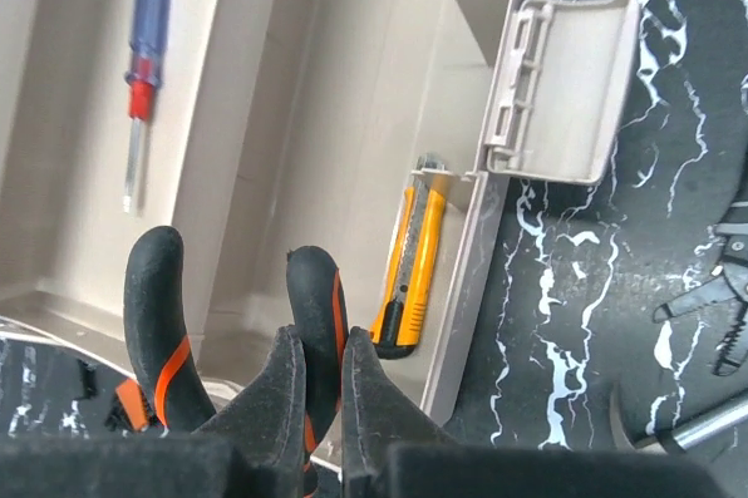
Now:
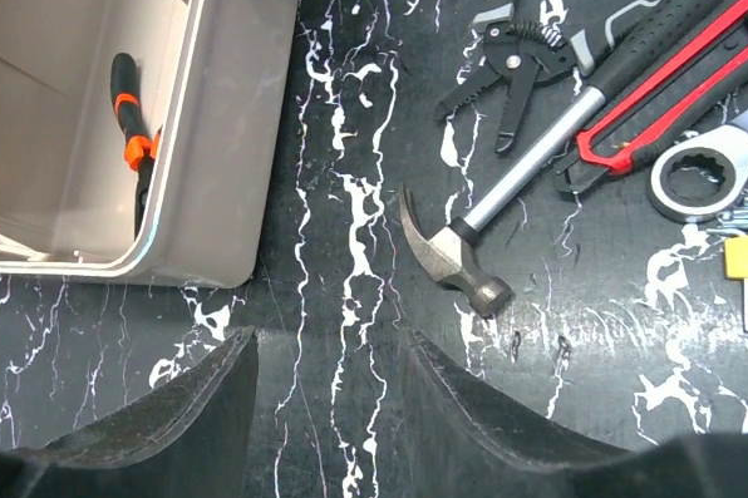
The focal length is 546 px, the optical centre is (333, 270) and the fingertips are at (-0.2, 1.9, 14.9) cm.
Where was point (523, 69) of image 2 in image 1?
out of view
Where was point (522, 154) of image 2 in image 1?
[745, 386]
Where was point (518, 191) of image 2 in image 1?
[736, 423]
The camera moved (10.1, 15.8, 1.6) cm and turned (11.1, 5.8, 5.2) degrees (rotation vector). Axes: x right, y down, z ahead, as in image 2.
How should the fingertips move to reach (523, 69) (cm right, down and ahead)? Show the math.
Same point in image 1: out of view, so can't triangulate
Estimated depth ≈ 28.5 cm
Right of the camera = (x − centre x) × depth / focal length = (523 − 333) × 28.5 / 546 = 9.9 cm
Down from the camera = (y − centre y) × depth / focal length = (69 − 270) × 28.5 / 546 = -10.5 cm
From the fingertips = (right, down, depth) − fingertips = (9.9, -10.5, 28.5) − (-0.2, 1.9, 14.9) = (10.1, -12.4, 13.6) cm
If I closed now, would that point be between the fingertips? no
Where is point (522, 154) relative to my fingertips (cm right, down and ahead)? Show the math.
Same point in image 1: (745, 386)
Lens distortion: small
With the camera's turn undone = (745, 386) rotated by (-11.1, -5.8, -5.2) degrees = (696, 454)
Disparity in y = 454 − 154 = 300 px
Pixels from centre = 454 − 270 = 184 px
Depth = (focal length × move down − pixels from centre × move ahead) / disparity = (546 × 15.8 − 184 × 1.6) / 300 = (8626.8 − 294.4) / 300 = 8332.4 / 300 = 27.8 cm
Right of the camera = (x − centre x) × depth / focal length = (522 − 333) × 27.8 / 546 = 9.6 cm
Down from the camera = (y − centre y) × depth / focal length = (154 − 270) × 27.8 / 546 = -5.9 cm
From the fingertips = (right, down, depth) − fingertips = (9.6, -5.9, 27.8) − (-0.2, 1.9, 14.9) = (9.8, -7.8, 12.9) cm
If I closed now, would that point be between the fingertips? no
